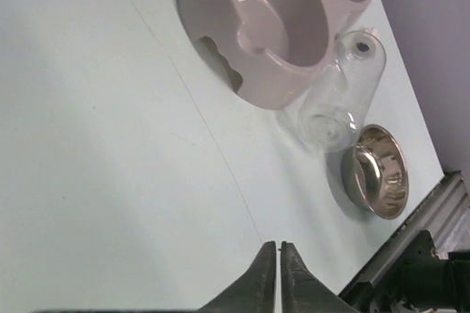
[INFO] the steel bowl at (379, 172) side-to-side offset from the fingertips (centimeters): right: 13.1
[INFO] fingertip plane to the pink bowl stand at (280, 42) (centimeters): 30.9
